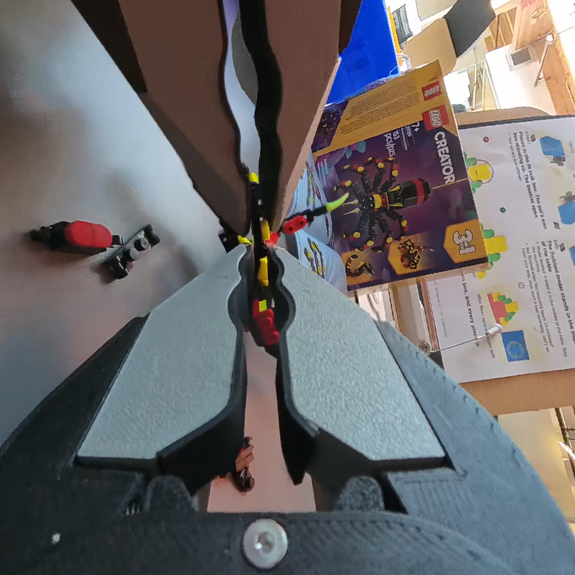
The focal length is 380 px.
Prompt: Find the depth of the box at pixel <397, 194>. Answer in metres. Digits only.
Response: 0.37

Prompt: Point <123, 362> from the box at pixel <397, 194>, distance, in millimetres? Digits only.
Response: 334

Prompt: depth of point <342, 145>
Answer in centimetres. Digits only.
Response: 40

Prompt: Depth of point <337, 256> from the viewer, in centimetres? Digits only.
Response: 38

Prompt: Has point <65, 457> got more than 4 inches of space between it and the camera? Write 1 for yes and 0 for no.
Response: 0

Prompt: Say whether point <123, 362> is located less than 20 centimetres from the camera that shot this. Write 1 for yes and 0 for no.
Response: 1

